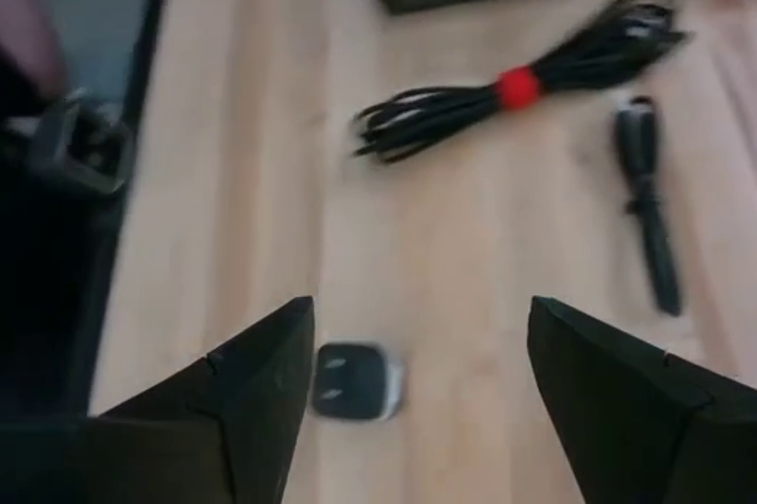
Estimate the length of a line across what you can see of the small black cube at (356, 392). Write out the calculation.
Real span ≈ 3.1 cm
Opposite edges: (353, 419), (363, 344)
Apparent span = √((363 − 353)² + (419 − 344)²) = 76 px
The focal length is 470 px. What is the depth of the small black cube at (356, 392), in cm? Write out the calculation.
Distance = focal length × real span / apparent span = 470 × 3.1 / 76 = 19.2 cm
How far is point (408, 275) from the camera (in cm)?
25.0
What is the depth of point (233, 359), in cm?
7.2
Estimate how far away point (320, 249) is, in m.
0.27
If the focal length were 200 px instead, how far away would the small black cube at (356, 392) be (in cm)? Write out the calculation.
Distance = focal length × real span / apparent span = 200 × 3.1 / 76 = 8.2 cm
